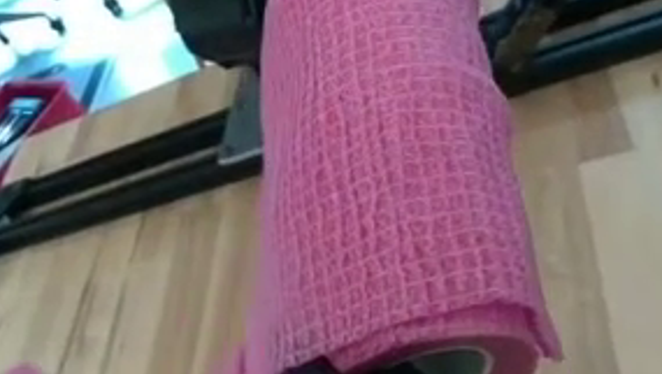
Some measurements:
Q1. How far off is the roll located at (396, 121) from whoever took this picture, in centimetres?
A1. It's about 11.5 cm away.

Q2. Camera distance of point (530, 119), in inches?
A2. I'd estimate 20.1 in.

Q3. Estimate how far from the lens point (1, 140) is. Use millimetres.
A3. Somewhere near 2519 mm.

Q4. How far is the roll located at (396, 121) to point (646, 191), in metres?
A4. ~0.359 m

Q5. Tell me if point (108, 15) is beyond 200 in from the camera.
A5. No

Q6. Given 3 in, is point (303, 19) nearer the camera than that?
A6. No

